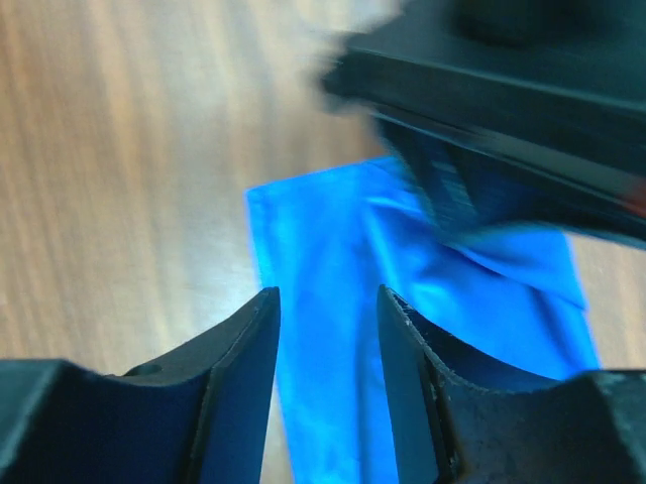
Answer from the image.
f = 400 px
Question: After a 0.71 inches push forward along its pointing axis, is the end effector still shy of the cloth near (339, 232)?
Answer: yes

